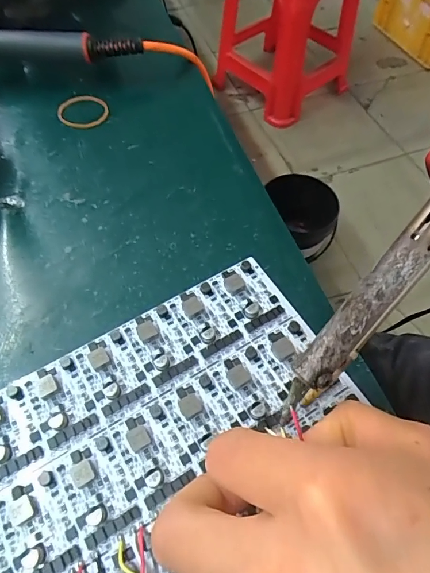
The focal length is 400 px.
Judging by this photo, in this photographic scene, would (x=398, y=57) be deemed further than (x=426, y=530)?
Yes

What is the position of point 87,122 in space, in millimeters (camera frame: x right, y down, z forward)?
(-87, -113, 272)

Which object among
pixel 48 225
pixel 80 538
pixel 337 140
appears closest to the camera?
pixel 80 538

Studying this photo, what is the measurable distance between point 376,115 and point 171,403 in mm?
1563

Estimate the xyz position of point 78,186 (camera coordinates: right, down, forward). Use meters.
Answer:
(-0.083, -0.061, 0.241)

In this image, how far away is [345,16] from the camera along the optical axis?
1326 mm

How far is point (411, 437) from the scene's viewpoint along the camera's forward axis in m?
0.119

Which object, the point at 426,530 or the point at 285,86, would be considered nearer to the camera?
the point at 426,530

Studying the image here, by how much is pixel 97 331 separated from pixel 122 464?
2.45 inches

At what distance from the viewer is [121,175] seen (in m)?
0.246

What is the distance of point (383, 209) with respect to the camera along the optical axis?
4.007ft

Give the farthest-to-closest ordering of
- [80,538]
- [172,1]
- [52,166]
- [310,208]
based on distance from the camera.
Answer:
[172,1] > [310,208] > [52,166] > [80,538]

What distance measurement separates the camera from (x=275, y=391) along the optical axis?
176 mm

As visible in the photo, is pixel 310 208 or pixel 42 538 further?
pixel 310 208

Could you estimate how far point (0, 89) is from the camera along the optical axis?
0.301 meters

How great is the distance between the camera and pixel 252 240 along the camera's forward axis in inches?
8.64

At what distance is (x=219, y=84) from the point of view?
1.742 meters

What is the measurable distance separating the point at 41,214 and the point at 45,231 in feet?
0.048

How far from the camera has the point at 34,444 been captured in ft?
0.543

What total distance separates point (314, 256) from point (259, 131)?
0.636 meters

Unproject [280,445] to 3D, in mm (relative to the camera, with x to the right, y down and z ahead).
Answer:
(18, 44, 110)

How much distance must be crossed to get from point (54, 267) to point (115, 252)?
3.3cm

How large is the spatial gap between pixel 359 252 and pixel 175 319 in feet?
3.634
